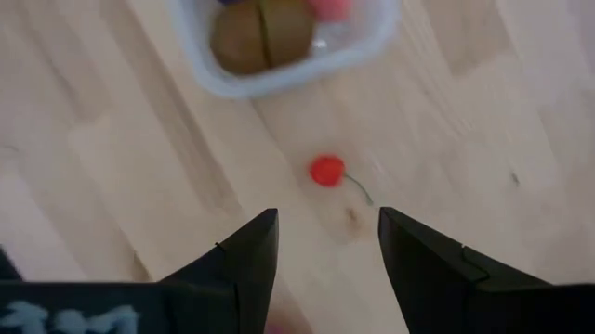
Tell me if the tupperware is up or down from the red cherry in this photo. up
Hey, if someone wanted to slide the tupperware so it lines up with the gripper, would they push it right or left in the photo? right
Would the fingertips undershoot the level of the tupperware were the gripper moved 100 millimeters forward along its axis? No
